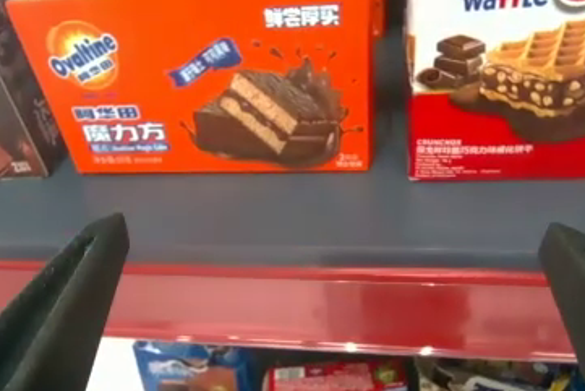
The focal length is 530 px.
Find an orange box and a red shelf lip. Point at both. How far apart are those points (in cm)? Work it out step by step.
Orange box: at (203, 64), depth ≈ 25.6 cm
Red shelf lip: at (401, 310), depth ≈ 24.2 cm
Difference across the image ≈ 15.0 cm
Depth difference = 25.6 - 24.2 = 1.4 cm
Straight-line distance = √(difference across the image² + depth difference²) = √(15.0² + 1.4²) = 15.1 cm
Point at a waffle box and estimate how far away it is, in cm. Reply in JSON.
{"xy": [530, 39], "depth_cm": 22.1}
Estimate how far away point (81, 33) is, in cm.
25.7
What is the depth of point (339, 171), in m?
0.286
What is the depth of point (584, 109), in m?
0.238
